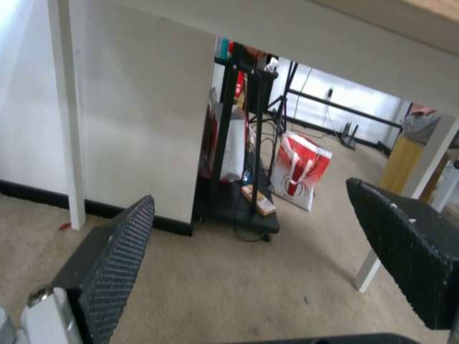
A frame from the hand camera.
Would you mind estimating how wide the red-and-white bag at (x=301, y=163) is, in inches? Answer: 10.2 in
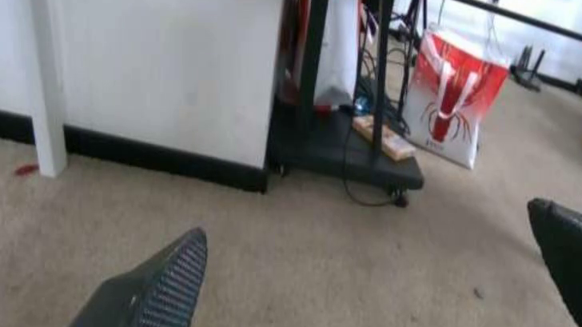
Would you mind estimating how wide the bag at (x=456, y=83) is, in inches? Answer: 10.0 in
